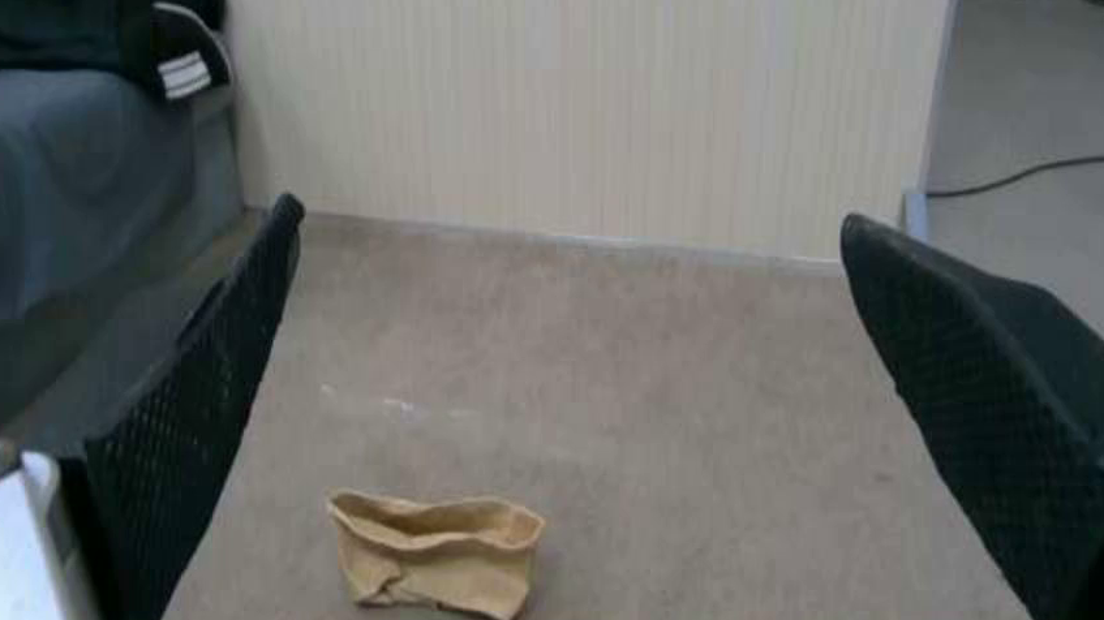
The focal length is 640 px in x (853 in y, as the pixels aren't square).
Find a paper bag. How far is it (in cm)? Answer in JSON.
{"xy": [437, 556], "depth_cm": 59.3}
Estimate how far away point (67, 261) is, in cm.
82.8
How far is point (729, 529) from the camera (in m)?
0.658
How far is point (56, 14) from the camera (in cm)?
99.7
